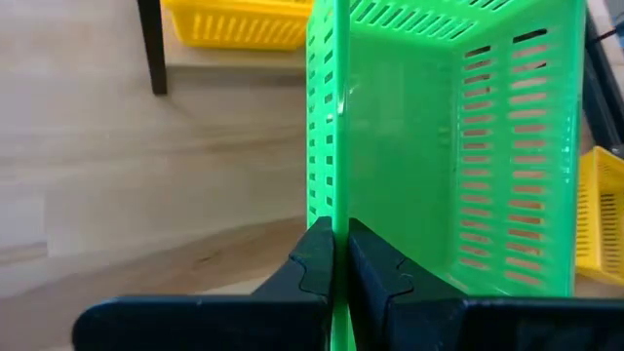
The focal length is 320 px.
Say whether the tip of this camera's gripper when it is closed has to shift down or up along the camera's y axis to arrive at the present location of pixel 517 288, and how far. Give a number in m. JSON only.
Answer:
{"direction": "down", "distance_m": 0.040}

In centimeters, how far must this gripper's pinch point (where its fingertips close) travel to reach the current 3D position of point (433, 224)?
10.7

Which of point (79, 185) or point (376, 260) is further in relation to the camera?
point (79, 185)

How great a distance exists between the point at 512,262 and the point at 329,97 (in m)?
0.14

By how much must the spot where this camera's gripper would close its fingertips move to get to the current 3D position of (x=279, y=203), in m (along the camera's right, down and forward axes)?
(-0.041, 0.003, 0.168)

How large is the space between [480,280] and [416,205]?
2.24 inches

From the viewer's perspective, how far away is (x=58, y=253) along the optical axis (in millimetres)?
216

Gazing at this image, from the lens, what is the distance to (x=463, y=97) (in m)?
0.19

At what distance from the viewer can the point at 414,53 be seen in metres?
0.19

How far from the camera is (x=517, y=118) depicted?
168 millimetres

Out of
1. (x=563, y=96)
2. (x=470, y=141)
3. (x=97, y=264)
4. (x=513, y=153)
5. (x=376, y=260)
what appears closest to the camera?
(x=376, y=260)

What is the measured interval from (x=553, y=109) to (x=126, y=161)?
27.7cm

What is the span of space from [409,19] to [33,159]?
10.48 inches

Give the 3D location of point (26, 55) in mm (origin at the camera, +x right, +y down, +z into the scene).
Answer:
(-212, -91, 230)

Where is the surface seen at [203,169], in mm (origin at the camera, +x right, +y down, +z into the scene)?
(-92, -8, 260)

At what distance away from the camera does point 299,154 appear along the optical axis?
294 mm

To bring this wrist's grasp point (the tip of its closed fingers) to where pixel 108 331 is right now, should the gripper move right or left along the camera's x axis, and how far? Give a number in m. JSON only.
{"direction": "left", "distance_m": 0.033}

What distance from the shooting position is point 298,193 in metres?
0.29

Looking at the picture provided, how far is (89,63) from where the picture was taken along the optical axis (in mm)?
244

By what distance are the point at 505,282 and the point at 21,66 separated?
35.2 centimetres

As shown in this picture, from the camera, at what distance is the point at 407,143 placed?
186mm

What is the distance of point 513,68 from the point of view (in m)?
0.17

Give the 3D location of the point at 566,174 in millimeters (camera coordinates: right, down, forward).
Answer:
(120, -2, 149)

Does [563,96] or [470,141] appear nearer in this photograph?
[563,96]

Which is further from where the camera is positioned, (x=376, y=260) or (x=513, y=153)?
(x=513, y=153)

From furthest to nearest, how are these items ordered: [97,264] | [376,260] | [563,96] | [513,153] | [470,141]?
[97,264]
[470,141]
[513,153]
[563,96]
[376,260]

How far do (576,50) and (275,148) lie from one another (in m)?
0.21
